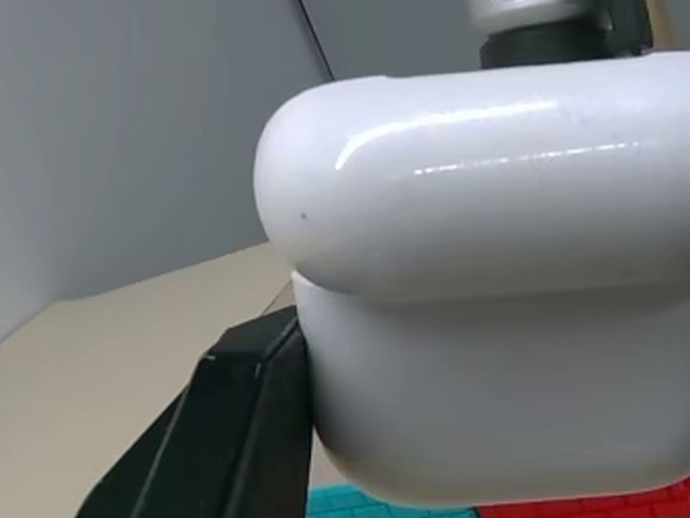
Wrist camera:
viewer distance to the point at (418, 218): 0.07 m
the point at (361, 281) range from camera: 0.07 m
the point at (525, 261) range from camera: 0.07 m
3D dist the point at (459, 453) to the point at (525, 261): 0.03 m
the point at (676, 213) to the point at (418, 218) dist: 0.02 m
